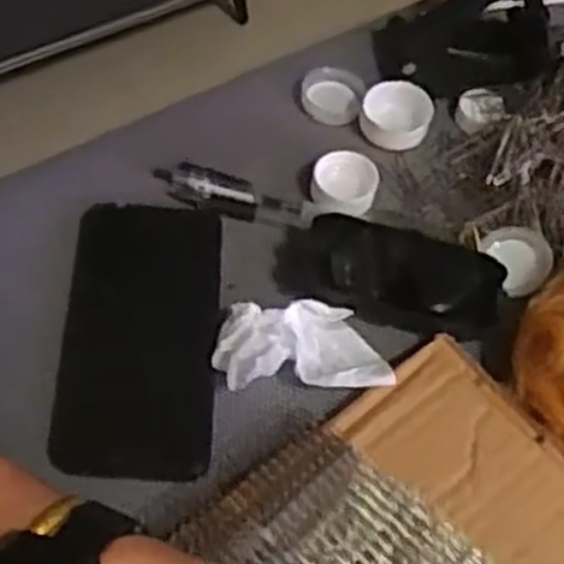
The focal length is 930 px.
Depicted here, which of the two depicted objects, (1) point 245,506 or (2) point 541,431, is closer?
(1) point 245,506

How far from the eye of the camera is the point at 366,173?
1.840 ft

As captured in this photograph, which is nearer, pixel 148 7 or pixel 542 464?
pixel 542 464

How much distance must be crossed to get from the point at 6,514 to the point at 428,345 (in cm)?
24.9

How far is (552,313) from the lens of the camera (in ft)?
1.61

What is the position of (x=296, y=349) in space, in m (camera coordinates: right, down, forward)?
(0.007, 0.035, 0.484)

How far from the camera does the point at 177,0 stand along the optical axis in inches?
60.69

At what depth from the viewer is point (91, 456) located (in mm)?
460

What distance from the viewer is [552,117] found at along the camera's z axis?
0.57 m

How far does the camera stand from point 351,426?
0.47 metres

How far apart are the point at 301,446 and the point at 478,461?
0.296ft

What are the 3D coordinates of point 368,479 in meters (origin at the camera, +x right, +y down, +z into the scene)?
(0.041, 0.094, 0.445)

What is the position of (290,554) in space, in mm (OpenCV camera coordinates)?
(4, 125, 422)

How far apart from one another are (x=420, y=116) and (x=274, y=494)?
0.29 meters

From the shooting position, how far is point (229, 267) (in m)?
0.54

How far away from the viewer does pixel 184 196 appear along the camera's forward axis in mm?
555

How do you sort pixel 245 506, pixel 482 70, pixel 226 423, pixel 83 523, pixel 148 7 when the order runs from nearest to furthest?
pixel 83 523 < pixel 245 506 < pixel 226 423 < pixel 482 70 < pixel 148 7

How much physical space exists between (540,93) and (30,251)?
0.32m

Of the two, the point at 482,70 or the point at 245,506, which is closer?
the point at 245,506

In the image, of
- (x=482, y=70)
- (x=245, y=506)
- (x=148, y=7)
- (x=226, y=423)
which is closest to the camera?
(x=245, y=506)

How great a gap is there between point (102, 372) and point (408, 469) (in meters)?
0.17

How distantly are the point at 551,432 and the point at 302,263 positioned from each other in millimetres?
163

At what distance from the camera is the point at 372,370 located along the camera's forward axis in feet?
1.60
